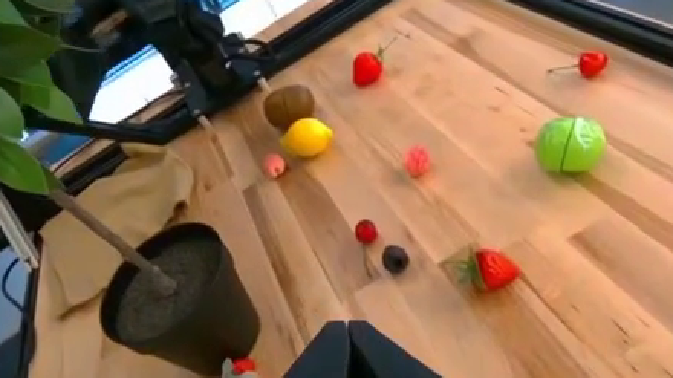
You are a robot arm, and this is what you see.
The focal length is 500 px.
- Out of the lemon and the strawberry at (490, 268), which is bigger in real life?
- The lemon.
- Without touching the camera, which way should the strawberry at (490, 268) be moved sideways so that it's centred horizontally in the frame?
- Left.
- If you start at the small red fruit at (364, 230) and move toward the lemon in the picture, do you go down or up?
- Up.
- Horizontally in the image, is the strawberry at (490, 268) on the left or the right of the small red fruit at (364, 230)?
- Right.
